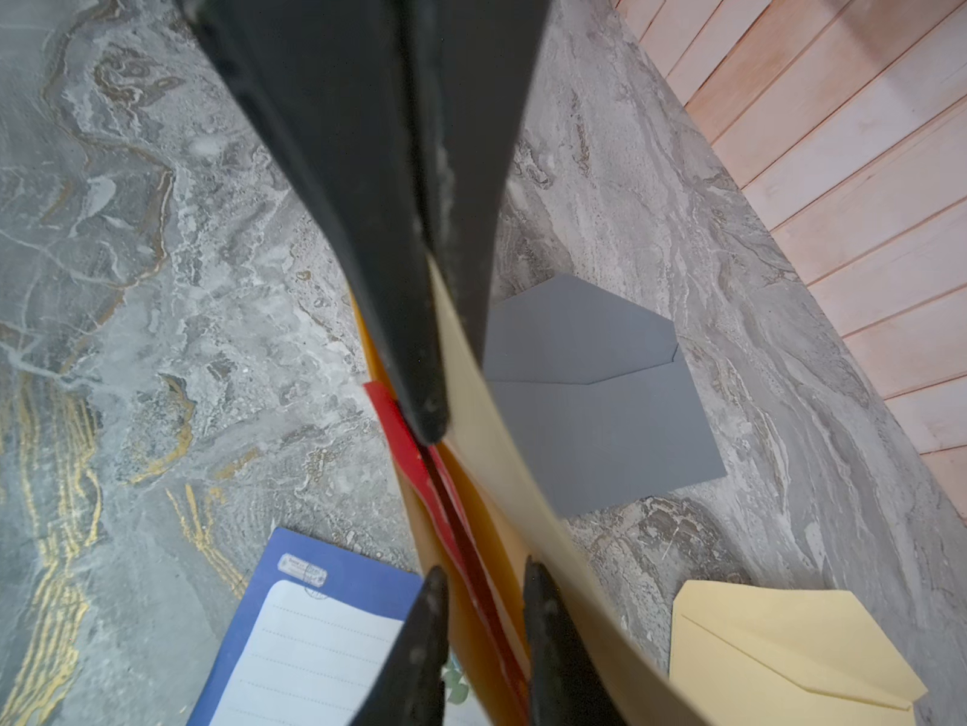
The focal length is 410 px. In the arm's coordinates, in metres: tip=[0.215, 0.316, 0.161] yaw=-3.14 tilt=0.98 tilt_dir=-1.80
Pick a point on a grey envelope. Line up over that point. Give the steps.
Grey envelope: pixel (584, 369)
Going straight down, the gripper lands at: (400, 585)
Error right in the picture ≈ 0.126 m
Error up in the picture ≈ 0.142 m
Picture right, in the arm's axes = (cos(yaw), sin(yaw)) = (cos(-3.14), sin(-3.14)) = (-1.000, -0.002)
Picture up, in the arm's axes = (-sin(yaw), cos(yaw)) = (0.002, -1.000)
Move = error right * picture right + error up * picture up = 0.126 * (-1.000, -0.002) + 0.142 * (0.002, -1.000) = (-0.126, -0.142) m
Target = tip + move = (0.215, 0.316) + (-0.126, -0.142) = (0.089, 0.174) m
Length of the move = sqrt((-0.126)^2 + (-0.142)^2) = 0.190 m
Already lined up (within 0.02 m)? 0.190 >= 0.02, so no
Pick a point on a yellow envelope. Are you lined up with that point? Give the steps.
Yellow envelope: pixel (778, 656)
Going straight down, the gripper lands at: (400, 585)
Error right in the picture ≈ 0.268 m
Error up in the picture ≈ -0.038 m
Picture right, in the arm's axes = (cos(yaw), sin(yaw)) = (cos(-3.14), sin(-3.14)) = (-1.000, -0.002)
Picture up, in the arm's axes = (-sin(yaw), cos(yaw)) = (0.002, -1.000)
Move = error right * picture right + error up * picture up = 0.268 * (-1.000, -0.002) + (-0.038) * (0.002, -1.000) = (-0.268, 0.037) m
Target = tip + move = (0.215, 0.316) + (-0.268, 0.037) = (-0.053, 0.353) m
Length of the move = sqrt((-0.268)^2 + 0.037^2) = 0.271 m
Lined up (within 0.02 m)? 0.271 >= 0.02, so no
